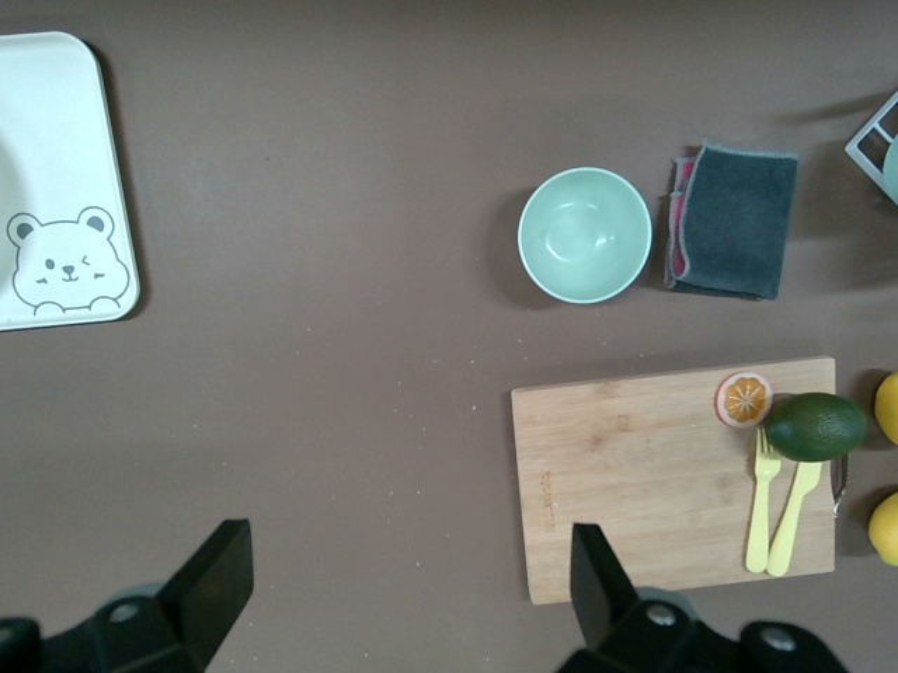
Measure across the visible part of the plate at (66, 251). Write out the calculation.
Actual span ≈ 27.1 cm
Edge pixels: (69, 35), (69, 323)
Span in the image = 323 - 35 = 288 px
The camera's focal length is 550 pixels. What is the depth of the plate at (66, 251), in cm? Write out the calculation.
Distance = focal length × actual span / span in the image = 550 × 27.1 / 288 = 51.8 cm
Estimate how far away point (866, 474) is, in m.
0.576
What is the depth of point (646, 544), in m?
0.573
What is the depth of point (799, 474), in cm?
55.3
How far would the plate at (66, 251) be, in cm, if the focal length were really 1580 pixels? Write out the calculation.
Distance = focal length × actual span / span in the image = 1580 × 27.1 / 288 = 148.7 cm
